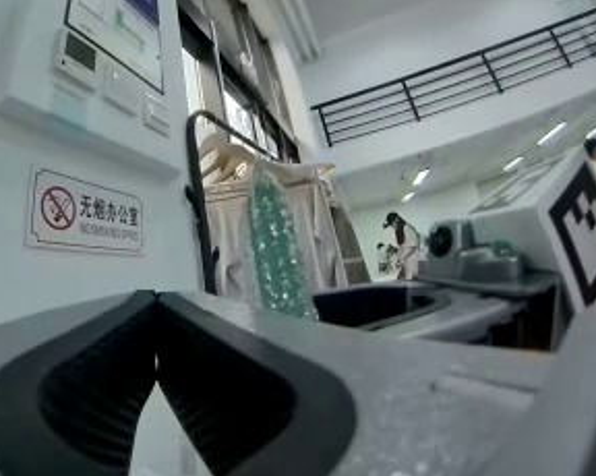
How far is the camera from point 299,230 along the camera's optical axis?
3.373 ft

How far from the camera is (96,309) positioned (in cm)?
8.7

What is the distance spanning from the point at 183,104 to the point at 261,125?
7.643ft

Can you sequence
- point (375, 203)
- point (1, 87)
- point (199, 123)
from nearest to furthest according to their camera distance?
point (1, 87)
point (199, 123)
point (375, 203)

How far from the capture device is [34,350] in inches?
2.22

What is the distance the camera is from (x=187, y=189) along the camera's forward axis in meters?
0.679

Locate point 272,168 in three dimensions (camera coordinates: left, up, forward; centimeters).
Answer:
(7.2, 20.7, 96.6)

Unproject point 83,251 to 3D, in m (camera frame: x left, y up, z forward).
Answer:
(0.308, -0.038, 0.403)

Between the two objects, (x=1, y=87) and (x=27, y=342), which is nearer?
(x=27, y=342)

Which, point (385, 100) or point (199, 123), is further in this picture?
point (385, 100)

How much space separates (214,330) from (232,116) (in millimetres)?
2351

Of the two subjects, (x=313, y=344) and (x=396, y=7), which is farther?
(x=396, y=7)

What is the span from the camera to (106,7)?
419mm

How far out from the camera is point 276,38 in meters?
4.644

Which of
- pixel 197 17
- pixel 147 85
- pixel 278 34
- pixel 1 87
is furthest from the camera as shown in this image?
pixel 278 34

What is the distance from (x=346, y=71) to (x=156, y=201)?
5.921 m

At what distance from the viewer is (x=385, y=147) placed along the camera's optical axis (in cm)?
560.5

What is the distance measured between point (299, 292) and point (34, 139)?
427mm

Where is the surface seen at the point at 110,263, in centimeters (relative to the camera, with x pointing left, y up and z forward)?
(29.2, -5.8, 45.8)

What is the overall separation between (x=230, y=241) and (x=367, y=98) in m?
5.326

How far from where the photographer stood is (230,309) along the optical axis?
0.105m

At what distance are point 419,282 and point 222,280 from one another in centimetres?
95.9

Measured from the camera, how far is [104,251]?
17.63 inches
